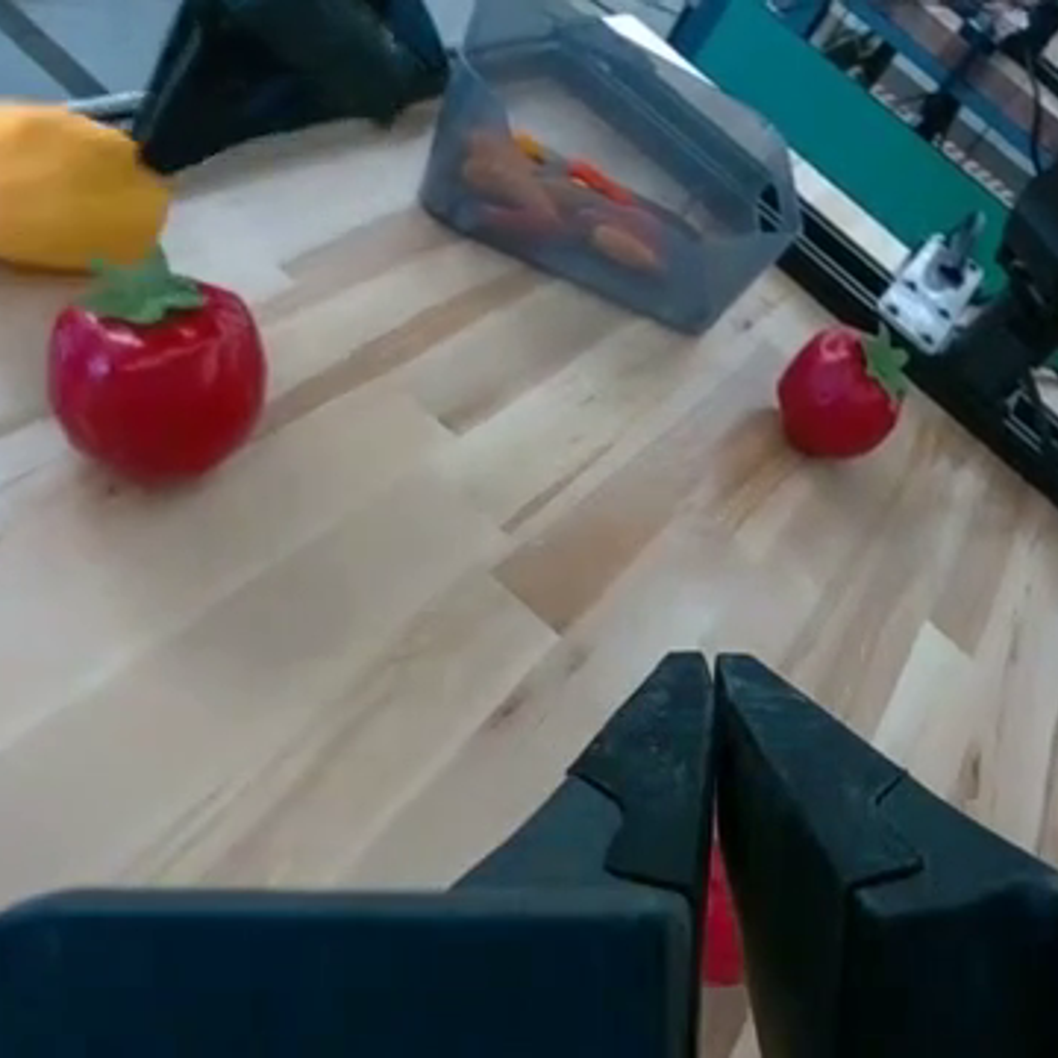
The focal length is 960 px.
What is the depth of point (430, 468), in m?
0.390
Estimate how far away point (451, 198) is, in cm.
48.3
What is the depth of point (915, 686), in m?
0.458
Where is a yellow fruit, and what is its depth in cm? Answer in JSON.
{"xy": [27, 174], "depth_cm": 31.5}
